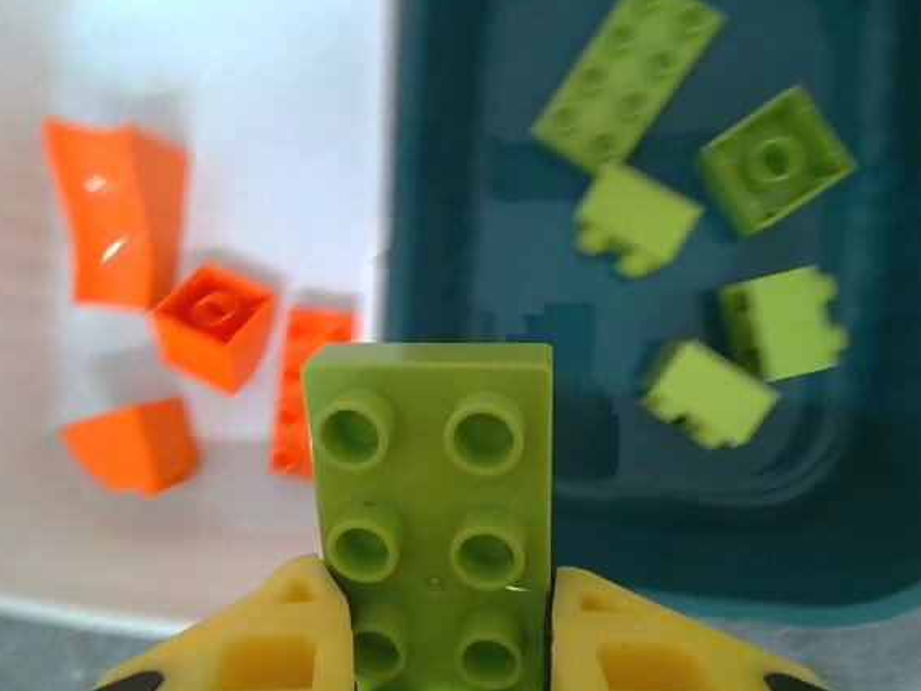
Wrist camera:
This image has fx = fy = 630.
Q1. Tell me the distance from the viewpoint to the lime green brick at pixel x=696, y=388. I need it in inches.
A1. 7.6 inches

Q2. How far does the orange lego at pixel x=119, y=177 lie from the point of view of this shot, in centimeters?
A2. 21.9 centimeters

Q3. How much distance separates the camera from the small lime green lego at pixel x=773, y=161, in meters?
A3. 0.196 meters

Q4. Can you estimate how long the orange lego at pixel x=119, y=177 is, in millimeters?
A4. 64 millimeters

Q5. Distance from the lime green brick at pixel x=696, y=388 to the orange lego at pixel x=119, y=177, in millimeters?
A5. 207 millimeters

